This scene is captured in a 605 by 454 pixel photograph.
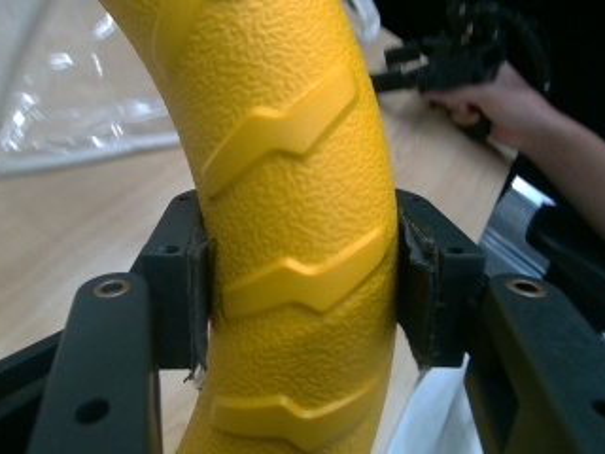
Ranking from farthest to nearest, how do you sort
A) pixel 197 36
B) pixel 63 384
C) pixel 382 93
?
pixel 382 93 → pixel 197 36 → pixel 63 384

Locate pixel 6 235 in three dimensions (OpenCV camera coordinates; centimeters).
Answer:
(-17.5, 0.5, 22.8)

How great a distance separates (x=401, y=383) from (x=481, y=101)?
1.023 ft

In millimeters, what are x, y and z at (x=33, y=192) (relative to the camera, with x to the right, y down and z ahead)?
(-173, -22, 249)

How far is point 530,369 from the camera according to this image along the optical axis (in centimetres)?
5.9

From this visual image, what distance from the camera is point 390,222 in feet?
0.283

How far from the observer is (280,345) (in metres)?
0.078

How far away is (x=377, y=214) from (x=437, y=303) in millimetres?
20

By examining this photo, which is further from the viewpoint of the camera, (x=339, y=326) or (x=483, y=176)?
(x=483, y=176)

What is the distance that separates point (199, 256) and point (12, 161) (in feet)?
0.816

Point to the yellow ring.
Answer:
[299, 190]

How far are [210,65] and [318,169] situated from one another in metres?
0.027

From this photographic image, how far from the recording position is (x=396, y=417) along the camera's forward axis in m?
0.260

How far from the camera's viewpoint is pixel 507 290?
75 mm

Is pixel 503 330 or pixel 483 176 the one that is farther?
pixel 483 176

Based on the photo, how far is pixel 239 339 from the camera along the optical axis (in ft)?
0.265

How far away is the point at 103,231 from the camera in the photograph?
25.2cm

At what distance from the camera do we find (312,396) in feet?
0.262
